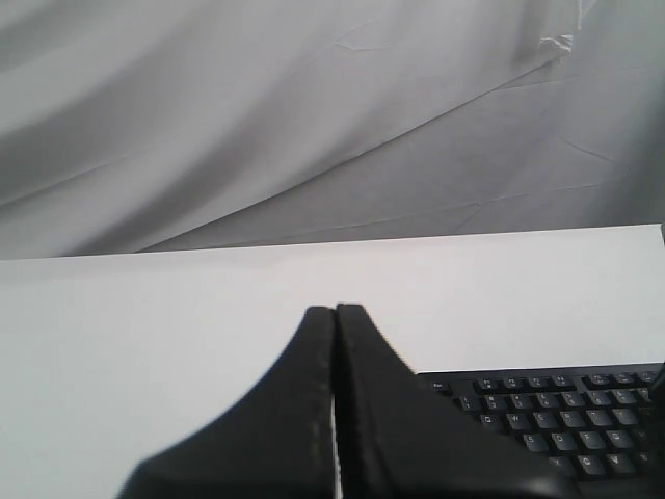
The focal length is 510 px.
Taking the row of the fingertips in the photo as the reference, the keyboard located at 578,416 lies below it.
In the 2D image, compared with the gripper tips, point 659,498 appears lower.
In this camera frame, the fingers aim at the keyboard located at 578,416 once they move down.
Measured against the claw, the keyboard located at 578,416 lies right.
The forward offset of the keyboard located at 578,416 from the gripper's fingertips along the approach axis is 10.5 centimeters.
